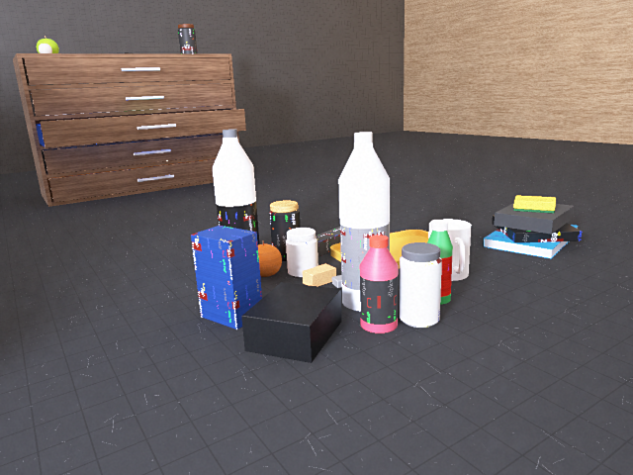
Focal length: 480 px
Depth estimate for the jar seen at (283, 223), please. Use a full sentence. From where the picture was taken, the jar seen at (283, 223) is about 110.2 centimetres away.
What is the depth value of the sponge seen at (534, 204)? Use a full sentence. The estimated depth of the sponge seen at (534, 204) from the camera is 115.3 centimetres.
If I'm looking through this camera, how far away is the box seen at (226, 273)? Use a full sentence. Looking through the camera, the box seen at (226, 273) is about 79.3 centimetres away.
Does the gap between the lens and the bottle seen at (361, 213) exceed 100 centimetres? no
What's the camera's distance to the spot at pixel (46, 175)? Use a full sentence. From the lens, the spot at pixel (46, 175) is about 181.9 centimetres away.
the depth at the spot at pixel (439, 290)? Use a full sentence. In camera coordinates, the spot at pixel (439, 290) has a depth of 78.6 centimetres.
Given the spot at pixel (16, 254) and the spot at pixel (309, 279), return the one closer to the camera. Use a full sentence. Between the spot at pixel (16, 254) and the spot at pixel (309, 279), the one that comes first in depth is the spot at pixel (309, 279).
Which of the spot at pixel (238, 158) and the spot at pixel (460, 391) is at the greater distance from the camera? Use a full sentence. Between the spot at pixel (238, 158) and the spot at pixel (460, 391), the object deeper in the scene is the spot at pixel (238, 158).
